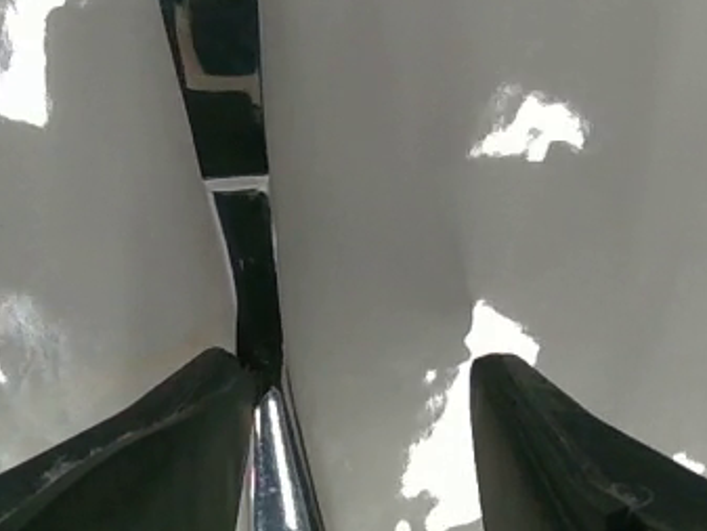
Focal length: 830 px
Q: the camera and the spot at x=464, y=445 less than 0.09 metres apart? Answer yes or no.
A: no
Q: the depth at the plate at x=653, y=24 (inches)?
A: The depth is 6.1 inches.
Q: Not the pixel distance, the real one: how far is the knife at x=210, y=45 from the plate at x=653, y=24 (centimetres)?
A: About 8.3 centimetres apart.
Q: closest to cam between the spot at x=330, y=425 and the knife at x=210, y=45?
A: The knife at x=210, y=45 is in front.
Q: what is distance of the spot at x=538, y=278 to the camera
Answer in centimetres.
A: The spot at x=538, y=278 sits about 16.9 centimetres away.
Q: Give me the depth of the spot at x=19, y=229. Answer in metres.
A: 0.154 metres or so.
